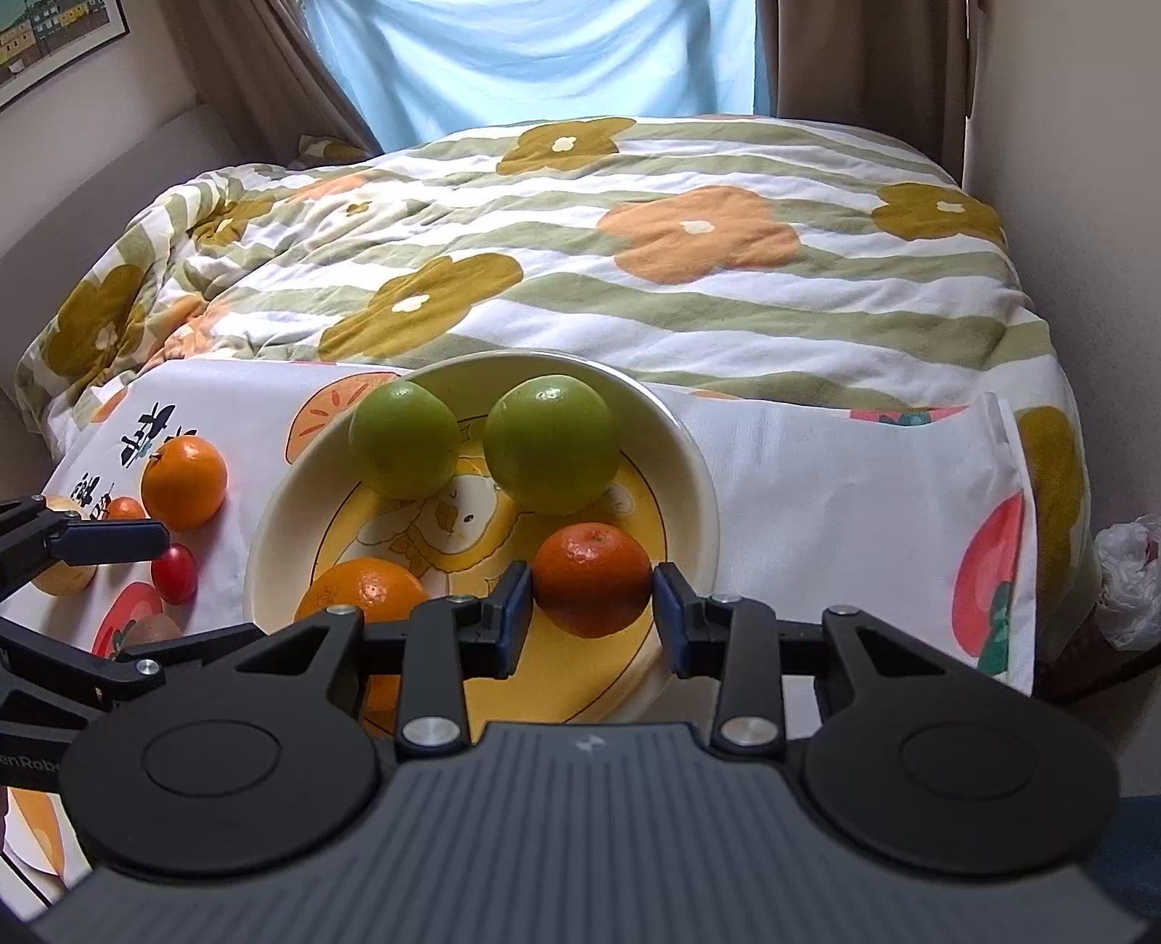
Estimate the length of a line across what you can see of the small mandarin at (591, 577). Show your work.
Physical span: about 3.2 cm
Edge pixels: (591, 522), (591, 638)
Apparent span = 638 - 522 = 116 px
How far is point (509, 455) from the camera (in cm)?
21.0
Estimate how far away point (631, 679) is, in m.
0.160
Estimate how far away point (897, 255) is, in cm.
60.3
